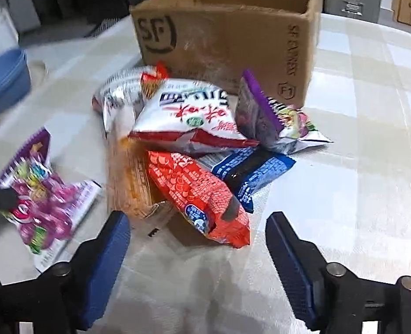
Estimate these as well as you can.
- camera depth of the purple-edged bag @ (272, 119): 8 inches
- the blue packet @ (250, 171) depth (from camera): 8 inches
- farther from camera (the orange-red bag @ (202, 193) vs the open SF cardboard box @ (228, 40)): the open SF cardboard box
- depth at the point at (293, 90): 11 inches
